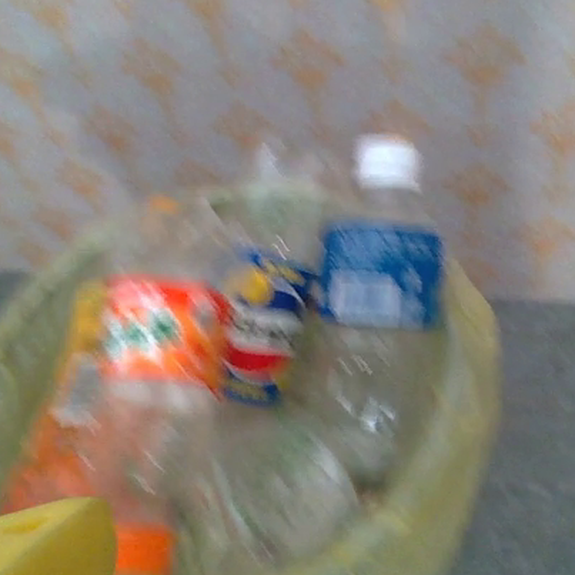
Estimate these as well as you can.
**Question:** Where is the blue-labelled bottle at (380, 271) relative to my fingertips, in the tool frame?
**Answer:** 12 mm to the right / 22 mm down / 170 mm forward.

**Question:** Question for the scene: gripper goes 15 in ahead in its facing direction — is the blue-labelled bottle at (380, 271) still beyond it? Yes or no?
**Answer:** no

